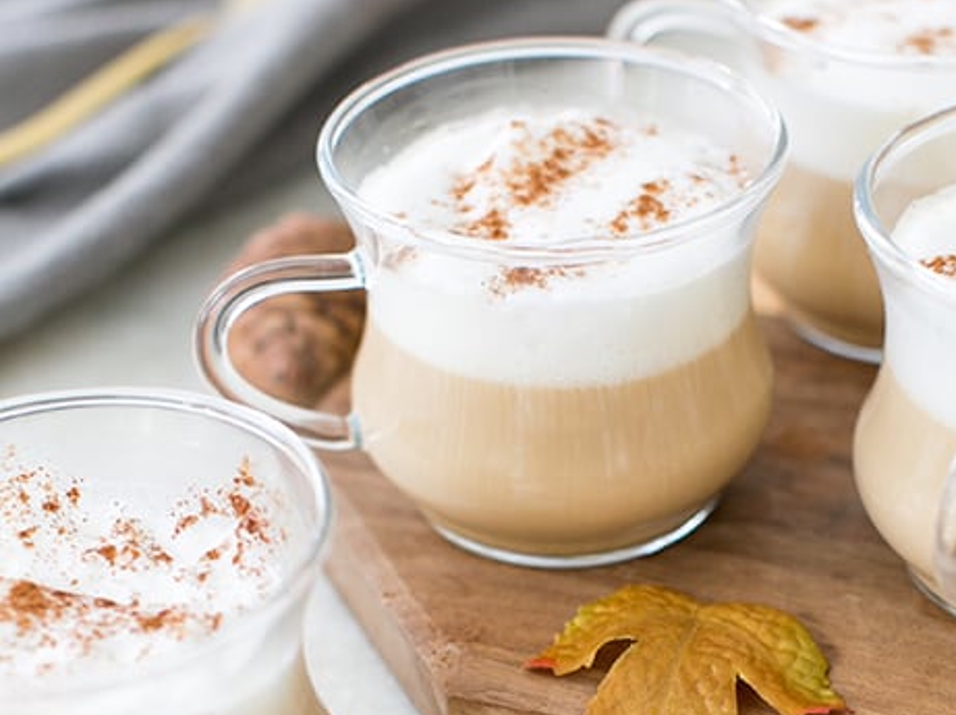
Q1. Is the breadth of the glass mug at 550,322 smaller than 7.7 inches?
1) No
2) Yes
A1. 2) Yes

